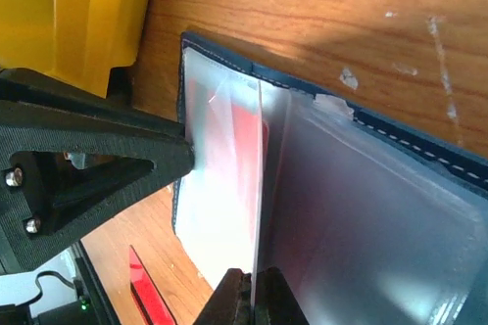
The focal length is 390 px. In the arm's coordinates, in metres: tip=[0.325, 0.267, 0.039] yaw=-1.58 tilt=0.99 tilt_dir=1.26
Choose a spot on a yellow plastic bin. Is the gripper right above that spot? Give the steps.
Yellow plastic bin: at (57, 5)
Spot straight below the gripper: (305, 265)
Error right in the image ≈ -0.116 m
Error up in the image ≈ 0.079 m
Image right, in the arm's axes = (cos(yaw), sin(yaw)) = (cos(-1.58), sin(-1.58)) = (-0.009, -1.000)
Image up, in the arm's axes = (-sin(yaw), cos(yaw)) = (1.000, -0.009)
Move = error right × image right + error up × image up = -0.116 × (-0.009, -1.000) + 0.079 × (1.000, -0.009) = (0.080, 0.115) m
Goal = tip + move = (0.325, 0.267) + (0.080, 0.115) = (0.405, 0.382) m
Length of the move = √(0.080² + 0.115²) = 0.140 m
Lined up (within 0.02 m)? 0.140 ≥ 0.02, so no
